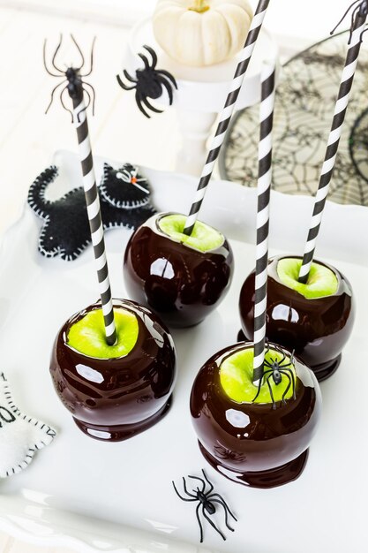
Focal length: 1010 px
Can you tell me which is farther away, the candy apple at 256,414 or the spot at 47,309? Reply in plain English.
Between the candy apple at 256,414 and the spot at 47,309, the more distant from the lens is the spot at 47,309.
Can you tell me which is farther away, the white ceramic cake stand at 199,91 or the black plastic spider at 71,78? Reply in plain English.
Between the white ceramic cake stand at 199,91 and the black plastic spider at 71,78, the more distant from the lens is the white ceramic cake stand.
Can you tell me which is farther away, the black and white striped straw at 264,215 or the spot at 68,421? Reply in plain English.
Between the black and white striped straw at 264,215 and the spot at 68,421, the more distant from the lens is the spot at 68,421.
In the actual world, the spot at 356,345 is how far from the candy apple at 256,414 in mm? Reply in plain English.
The spot at 356,345 and the candy apple at 256,414 are 152 mm apart.
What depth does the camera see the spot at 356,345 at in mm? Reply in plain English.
The distance from the camera to the spot at 356,345 comes out to 707 mm.
